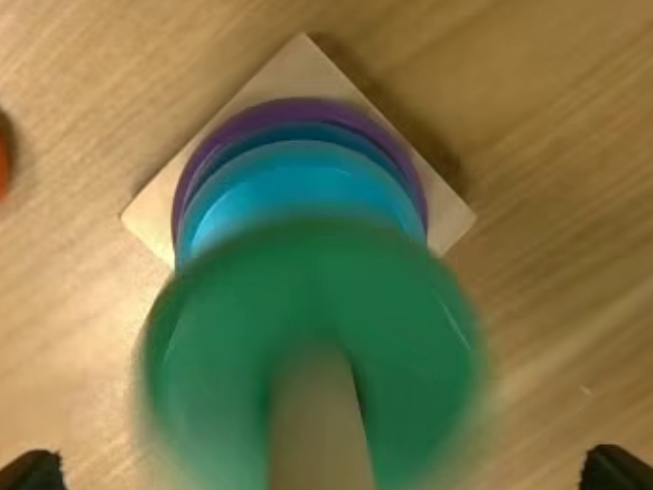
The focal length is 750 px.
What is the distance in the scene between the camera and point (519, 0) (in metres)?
0.243

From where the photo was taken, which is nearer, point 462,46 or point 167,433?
point 167,433

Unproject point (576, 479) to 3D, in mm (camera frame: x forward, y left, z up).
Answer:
(295, -98, -92)

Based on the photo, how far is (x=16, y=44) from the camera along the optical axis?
239 millimetres

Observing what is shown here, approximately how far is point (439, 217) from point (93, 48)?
12.7 cm

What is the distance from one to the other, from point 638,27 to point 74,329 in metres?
0.222

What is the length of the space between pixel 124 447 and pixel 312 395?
0.195m

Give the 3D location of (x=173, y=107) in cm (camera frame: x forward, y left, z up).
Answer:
(24.7, 5.1, 4.6)

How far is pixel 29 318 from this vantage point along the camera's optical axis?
0.265m

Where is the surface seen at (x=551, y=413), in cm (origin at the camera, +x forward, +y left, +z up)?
(28.6, -8.6, -6.4)

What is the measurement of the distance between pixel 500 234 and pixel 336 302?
153 millimetres

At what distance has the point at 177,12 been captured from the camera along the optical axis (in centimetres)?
23.9

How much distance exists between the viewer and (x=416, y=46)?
24.6cm

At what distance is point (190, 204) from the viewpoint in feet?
0.628

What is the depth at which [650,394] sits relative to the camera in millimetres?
286

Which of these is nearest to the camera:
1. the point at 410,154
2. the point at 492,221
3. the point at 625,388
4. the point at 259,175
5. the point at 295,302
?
the point at 295,302

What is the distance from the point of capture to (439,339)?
0.128 metres

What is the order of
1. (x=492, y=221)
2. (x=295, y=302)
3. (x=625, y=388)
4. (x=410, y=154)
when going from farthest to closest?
(x=625, y=388), (x=492, y=221), (x=410, y=154), (x=295, y=302)

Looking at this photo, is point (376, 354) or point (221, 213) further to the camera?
point (221, 213)

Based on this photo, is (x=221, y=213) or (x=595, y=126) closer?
(x=221, y=213)

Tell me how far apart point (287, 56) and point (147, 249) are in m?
0.086

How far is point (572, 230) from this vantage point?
0.267 metres

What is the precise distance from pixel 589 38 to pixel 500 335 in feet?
0.357
